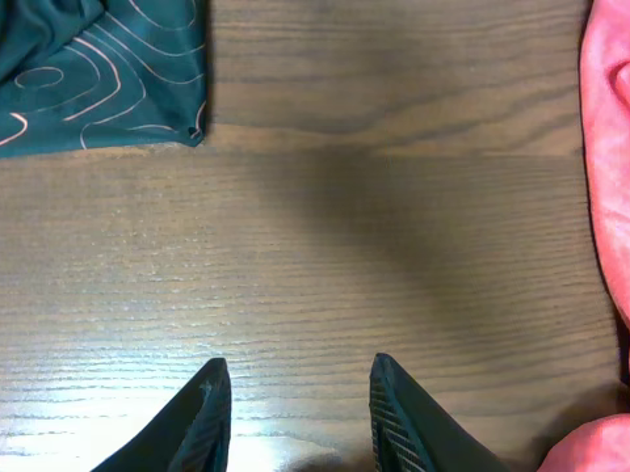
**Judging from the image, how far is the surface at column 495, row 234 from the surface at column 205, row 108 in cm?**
20.2 centimeters

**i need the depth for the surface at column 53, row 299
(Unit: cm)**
23.5 centimeters

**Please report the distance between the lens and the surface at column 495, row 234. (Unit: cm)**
28.1 centimeters

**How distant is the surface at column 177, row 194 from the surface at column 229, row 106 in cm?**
6.4 centimeters

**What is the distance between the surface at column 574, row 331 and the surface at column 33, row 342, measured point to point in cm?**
32.9 centimeters

